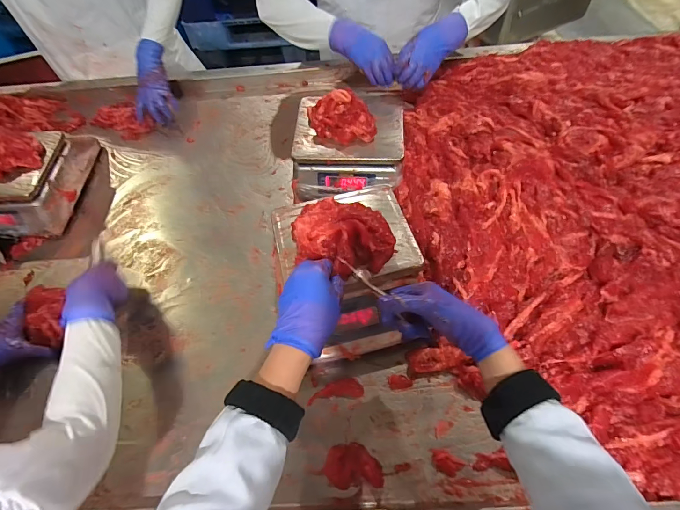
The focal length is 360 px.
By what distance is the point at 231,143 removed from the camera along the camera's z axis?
89.2 centimetres

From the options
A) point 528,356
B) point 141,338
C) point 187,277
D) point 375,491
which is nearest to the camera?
point 375,491

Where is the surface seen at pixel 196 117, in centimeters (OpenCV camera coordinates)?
(-36.9, -35.3, 93.3)

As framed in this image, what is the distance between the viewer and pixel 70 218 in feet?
2.605

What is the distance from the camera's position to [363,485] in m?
0.506

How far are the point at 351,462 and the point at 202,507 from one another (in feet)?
0.889

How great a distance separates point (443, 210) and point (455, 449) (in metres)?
0.395

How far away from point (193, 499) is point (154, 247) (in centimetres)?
57.9

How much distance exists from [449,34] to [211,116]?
59.6 centimetres

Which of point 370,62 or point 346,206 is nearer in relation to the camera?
point 346,206

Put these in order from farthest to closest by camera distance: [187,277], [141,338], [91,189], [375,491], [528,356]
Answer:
[91,189], [187,277], [141,338], [528,356], [375,491]

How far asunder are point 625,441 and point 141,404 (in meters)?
0.715

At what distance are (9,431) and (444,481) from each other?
680 millimetres

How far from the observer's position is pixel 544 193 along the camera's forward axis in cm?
64.7

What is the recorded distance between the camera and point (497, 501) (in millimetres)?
485

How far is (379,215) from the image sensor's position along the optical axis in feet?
1.770

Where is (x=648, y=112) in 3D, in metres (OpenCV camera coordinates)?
(0.590, -0.273, 0.694)

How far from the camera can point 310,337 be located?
1.290 ft

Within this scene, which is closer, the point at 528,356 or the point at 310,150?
the point at 528,356

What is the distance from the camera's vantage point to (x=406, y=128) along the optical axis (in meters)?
0.849

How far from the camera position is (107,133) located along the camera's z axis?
93.5cm

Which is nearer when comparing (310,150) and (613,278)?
(613,278)

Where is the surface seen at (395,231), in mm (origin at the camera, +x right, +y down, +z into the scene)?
(86, -36, 558)
